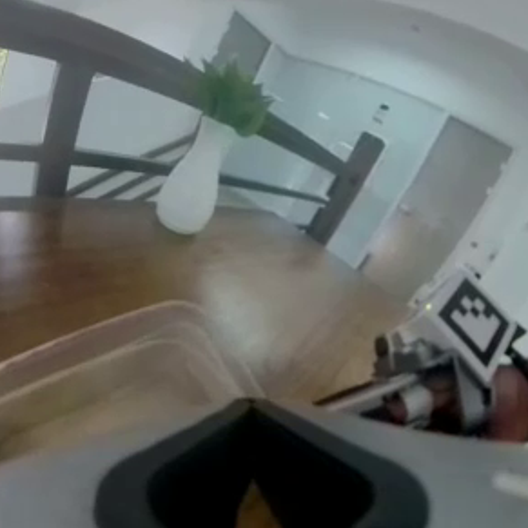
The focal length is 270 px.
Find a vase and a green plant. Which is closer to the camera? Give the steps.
Vase: pixel (187, 198), depth ≈ 45.6 cm
Green plant: pixel (229, 97), depth ≈ 38.5 cm
Depths: 38.5 < 45.6
Closer: green plant
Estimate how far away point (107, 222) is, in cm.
41.4
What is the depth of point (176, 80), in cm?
52.1
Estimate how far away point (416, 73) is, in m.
2.78
